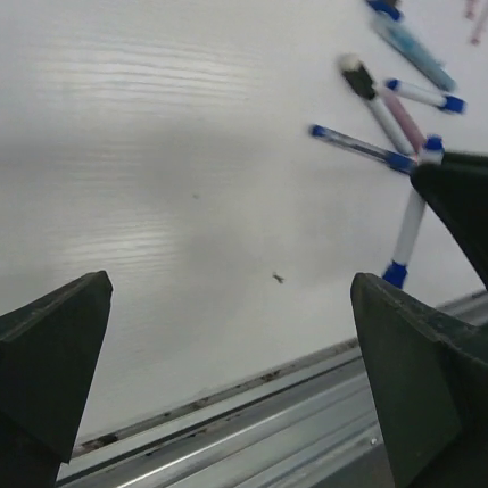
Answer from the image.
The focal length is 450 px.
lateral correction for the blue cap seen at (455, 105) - right
